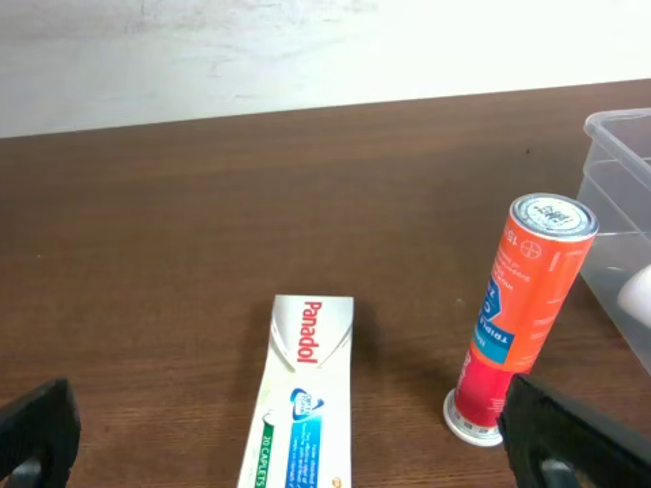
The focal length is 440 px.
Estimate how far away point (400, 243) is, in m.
0.358
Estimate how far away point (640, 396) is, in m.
0.240
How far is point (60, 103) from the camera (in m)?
0.575
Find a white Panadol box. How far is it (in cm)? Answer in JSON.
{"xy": [297, 449], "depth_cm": 20.4}
